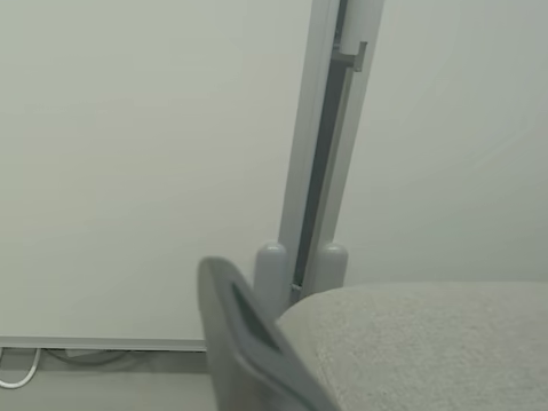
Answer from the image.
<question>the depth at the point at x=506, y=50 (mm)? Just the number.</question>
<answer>763</answer>
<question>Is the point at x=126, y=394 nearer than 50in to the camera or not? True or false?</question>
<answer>true</answer>
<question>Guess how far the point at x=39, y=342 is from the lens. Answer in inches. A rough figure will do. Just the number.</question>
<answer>31</answer>
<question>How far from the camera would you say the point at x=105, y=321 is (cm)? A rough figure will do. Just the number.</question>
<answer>79</answer>
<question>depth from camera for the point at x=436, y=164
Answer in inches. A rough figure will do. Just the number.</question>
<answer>32</answer>
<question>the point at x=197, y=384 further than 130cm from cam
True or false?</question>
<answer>false</answer>
